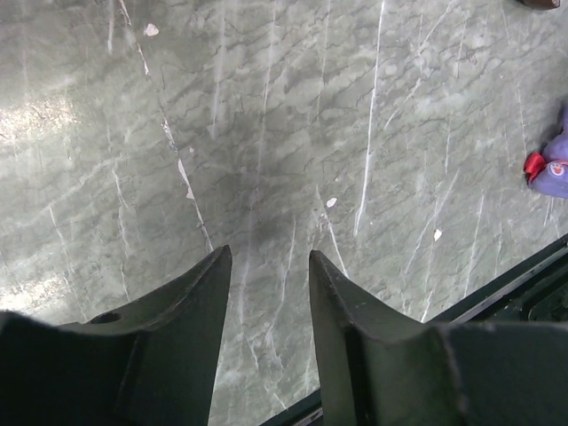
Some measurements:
[INFO] lateral gap from the gripper to the purple toy at pixel (547, 169): Right: 23.2 centimeters.
[INFO] the purple toy at pixel (547, 169) along-axis offset from the gripper tips: 14.1 centimeters.
